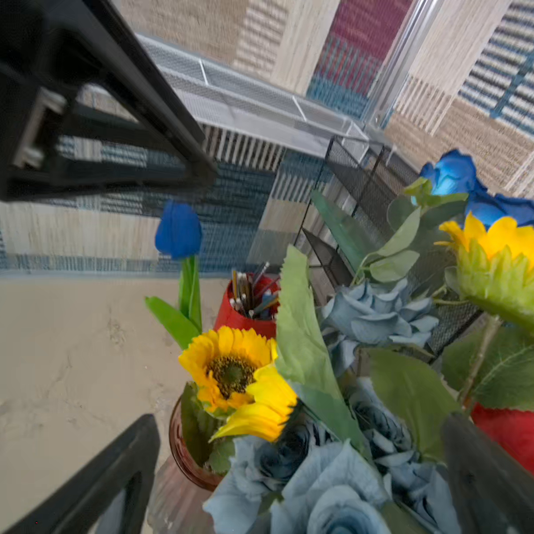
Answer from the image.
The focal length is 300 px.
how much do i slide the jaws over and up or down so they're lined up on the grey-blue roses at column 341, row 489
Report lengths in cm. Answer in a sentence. Lining the jaws up with the grey-blue roses at column 341, row 489 requires a translation of 1.6 centimetres to the right and 4.9 centimetres down.
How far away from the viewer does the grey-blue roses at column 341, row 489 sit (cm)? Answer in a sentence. The range from the camera to the grey-blue roses at column 341, row 489 is 12.7 centimetres.
